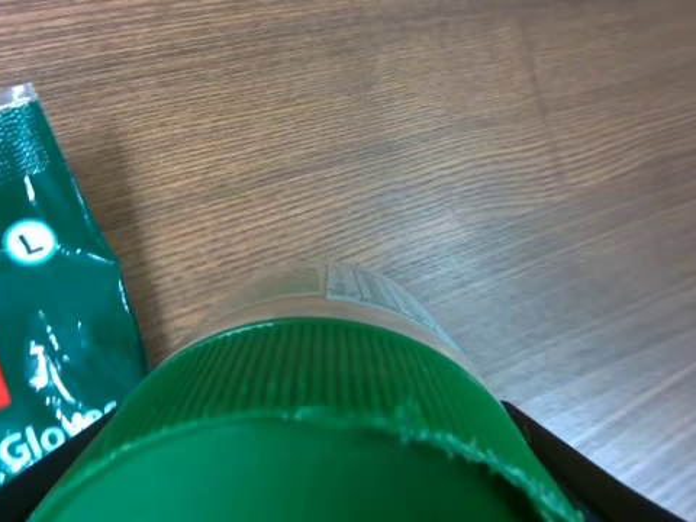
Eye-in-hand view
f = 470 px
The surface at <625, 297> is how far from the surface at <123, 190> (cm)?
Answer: 26.6 cm.
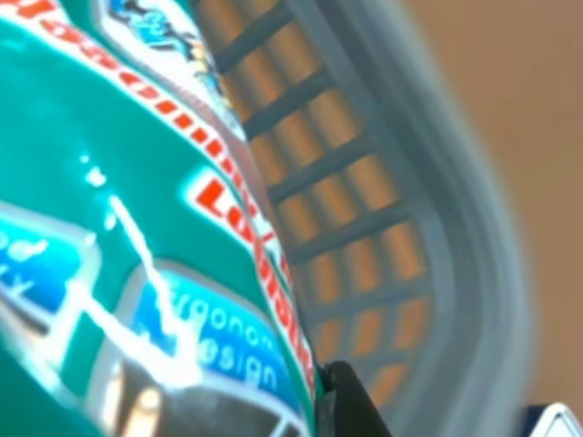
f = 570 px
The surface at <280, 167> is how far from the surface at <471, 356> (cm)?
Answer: 13.3 cm.
